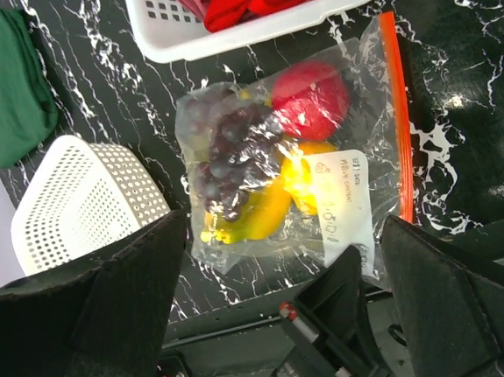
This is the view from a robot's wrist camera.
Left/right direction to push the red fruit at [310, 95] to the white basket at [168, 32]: left.
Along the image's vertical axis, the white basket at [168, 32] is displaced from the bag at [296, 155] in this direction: up.
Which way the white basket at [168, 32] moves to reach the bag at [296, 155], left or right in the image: right.
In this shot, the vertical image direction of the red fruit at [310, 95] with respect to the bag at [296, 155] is up.
